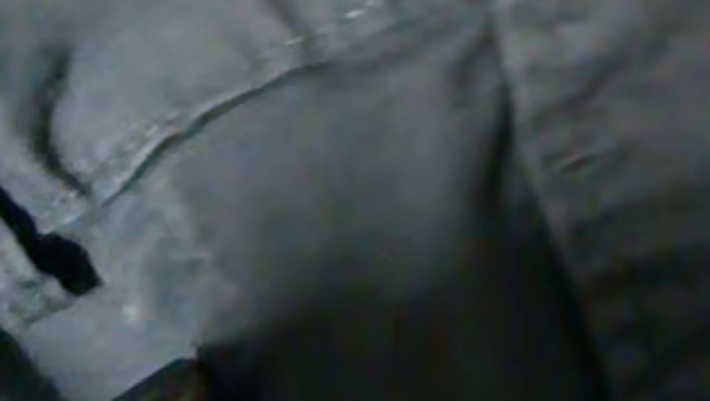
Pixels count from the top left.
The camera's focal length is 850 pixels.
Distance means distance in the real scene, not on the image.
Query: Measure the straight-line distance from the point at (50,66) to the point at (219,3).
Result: They're about 0.031 metres apart.
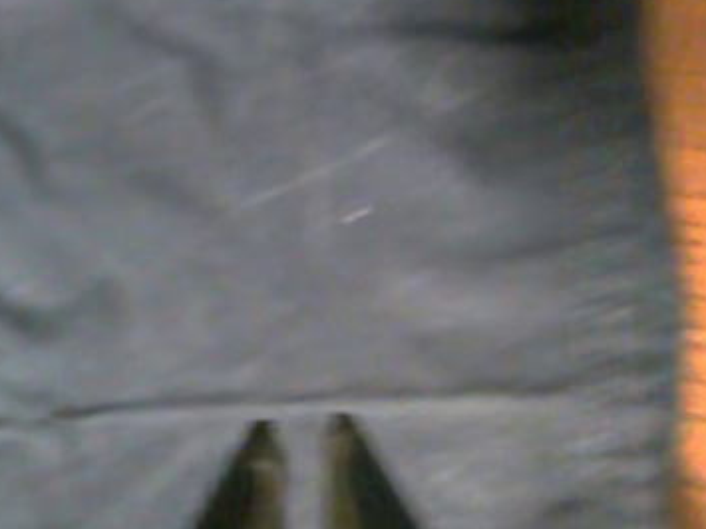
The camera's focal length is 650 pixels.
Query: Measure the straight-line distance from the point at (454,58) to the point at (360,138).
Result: They're about 0.030 metres apart.
